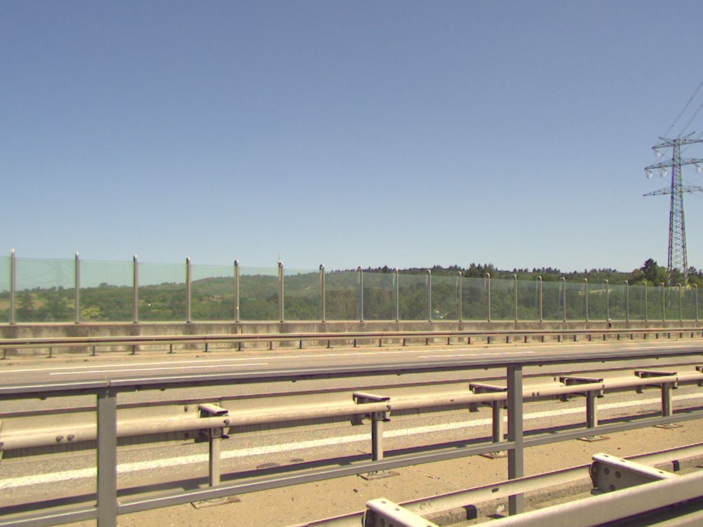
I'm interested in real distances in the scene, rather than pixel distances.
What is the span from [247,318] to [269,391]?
14337 mm

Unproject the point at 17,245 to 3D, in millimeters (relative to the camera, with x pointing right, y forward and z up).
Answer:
(-11556, 20267, 589)

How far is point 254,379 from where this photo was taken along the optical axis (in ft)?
40.2

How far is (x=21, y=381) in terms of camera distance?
38.8 feet

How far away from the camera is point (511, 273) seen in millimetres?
32449

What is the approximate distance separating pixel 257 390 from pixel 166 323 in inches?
522

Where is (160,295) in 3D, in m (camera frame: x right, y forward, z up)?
(-17.48, 53.38, -2.80)

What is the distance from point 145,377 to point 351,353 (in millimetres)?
9020

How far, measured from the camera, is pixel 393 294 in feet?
93.0

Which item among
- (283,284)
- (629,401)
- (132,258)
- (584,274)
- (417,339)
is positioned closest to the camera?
(629,401)

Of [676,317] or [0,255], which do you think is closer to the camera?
[0,255]

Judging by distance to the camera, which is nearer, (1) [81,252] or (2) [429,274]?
(1) [81,252]

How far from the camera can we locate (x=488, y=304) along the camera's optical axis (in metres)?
31.1

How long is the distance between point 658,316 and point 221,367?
3380 cm

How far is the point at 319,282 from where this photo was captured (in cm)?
2610

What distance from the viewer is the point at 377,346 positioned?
81.2 ft

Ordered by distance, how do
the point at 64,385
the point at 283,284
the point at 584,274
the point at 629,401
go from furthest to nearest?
the point at 584,274
the point at 283,284
the point at 64,385
the point at 629,401

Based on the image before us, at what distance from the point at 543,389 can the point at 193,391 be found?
6933 mm

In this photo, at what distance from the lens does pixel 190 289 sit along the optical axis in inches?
909

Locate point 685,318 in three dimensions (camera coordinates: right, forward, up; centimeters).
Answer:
(2368, 4034, -373)

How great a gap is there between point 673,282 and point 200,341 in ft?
110

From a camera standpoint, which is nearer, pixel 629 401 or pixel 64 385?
pixel 629 401

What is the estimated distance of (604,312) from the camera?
36132 millimetres
